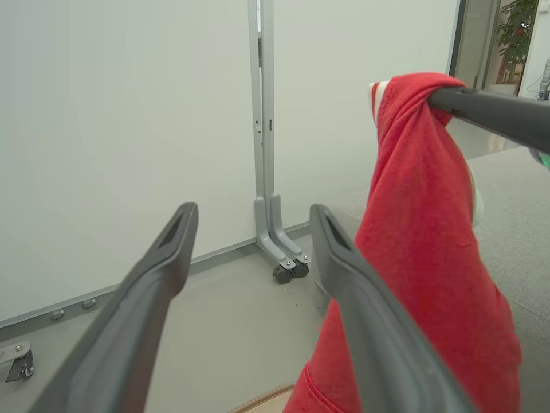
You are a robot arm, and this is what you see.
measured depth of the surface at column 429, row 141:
15.8 centimetres.
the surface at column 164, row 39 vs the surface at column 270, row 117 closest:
The surface at column 164, row 39.
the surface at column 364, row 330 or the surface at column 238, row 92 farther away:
The surface at column 238, row 92.
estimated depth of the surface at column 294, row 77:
89.9 centimetres.
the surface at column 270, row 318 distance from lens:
79.9 centimetres.
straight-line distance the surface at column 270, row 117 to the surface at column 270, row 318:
61.1 centimetres.
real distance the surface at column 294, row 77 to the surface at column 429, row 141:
83.4 centimetres.
